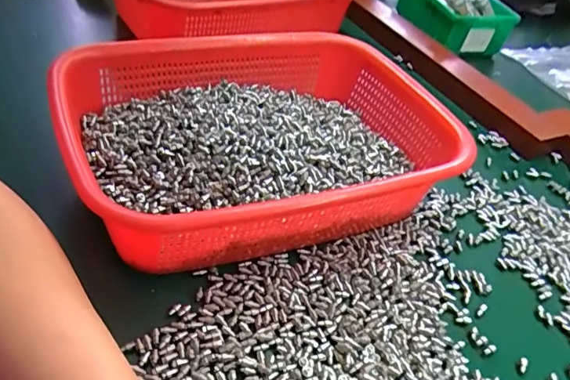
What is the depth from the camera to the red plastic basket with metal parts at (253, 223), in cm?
36.6
